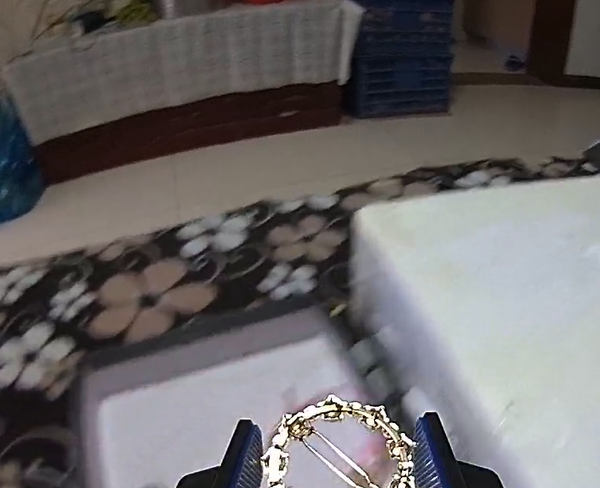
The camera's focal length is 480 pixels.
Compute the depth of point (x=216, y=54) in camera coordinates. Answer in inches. The depth is 58.7 in.
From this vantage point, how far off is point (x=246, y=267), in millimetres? 405 mm, roughly.
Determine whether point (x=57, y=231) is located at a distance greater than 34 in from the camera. Yes.
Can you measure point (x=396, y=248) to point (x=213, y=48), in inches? It comes to 56.0 in.
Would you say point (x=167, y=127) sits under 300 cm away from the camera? Yes.
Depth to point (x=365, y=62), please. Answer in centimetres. Close to 169.0 cm.
